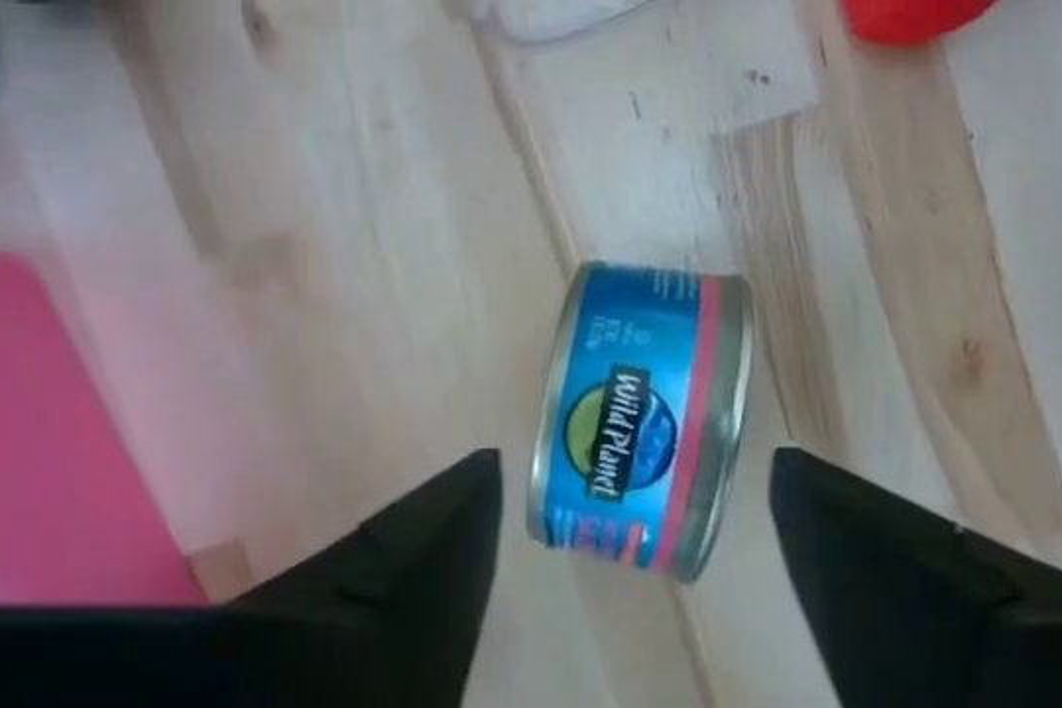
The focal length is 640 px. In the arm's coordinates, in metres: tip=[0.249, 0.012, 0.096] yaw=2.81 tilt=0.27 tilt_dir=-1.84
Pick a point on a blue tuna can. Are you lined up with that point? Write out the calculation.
Blue tuna can: pixel (636, 451)
Going straight down, the gripper lands at: (632, 437)
Offset right in the picture ≈ 0.000 m
Offset up in the picture ≈ -0.003 m
Picture right, in the arm's axes = (cos(yaw), sin(yaw)) = (cos(2.81), sin(2.81)) = (-0.946, 0.326)
Picture up, in the arm's axes = (-sin(yaw), cos(yaw)) = (-0.326, -0.946)
Move = offset right × picture right + offset up × picture up = 0.000 × (-0.946, 0.326) + (-0.003) × (-0.326, -0.946) = (0.001, 0.003) m
New position = tip + move = (0.249, 0.012) + (0.001, 0.003) = (0.250, 0.015) m
Length of the move = √(0.001² + 0.003²) = 0.003 m
Lined up (within 0.02 m)? 0.003 < 0.02, so yes
